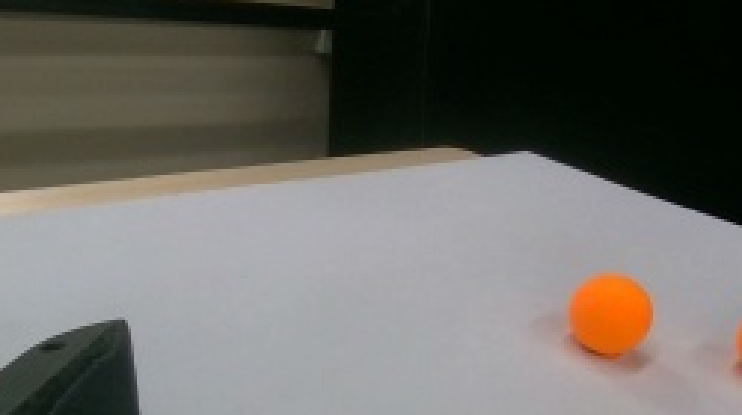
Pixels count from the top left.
- the orange ball at pixel (609, 309) measured width: 3.7 cm
- depth to the orange ball at pixel (609, 309): 30.6 cm
